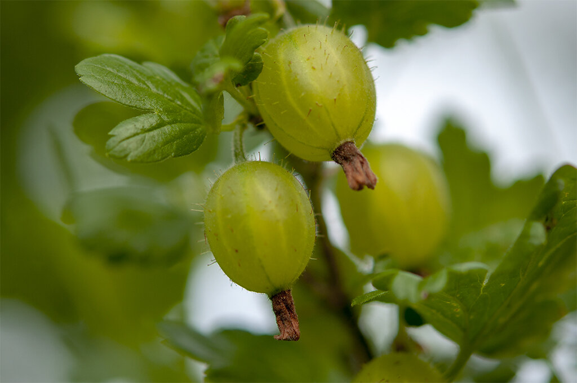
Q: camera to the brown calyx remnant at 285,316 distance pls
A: 0.116 m
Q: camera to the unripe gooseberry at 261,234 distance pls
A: 0.115 m
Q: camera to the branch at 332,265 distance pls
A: 0.154 m
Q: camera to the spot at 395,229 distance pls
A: 0.156 m
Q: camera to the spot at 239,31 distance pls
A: 0.117 m
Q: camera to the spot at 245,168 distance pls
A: 0.119 m
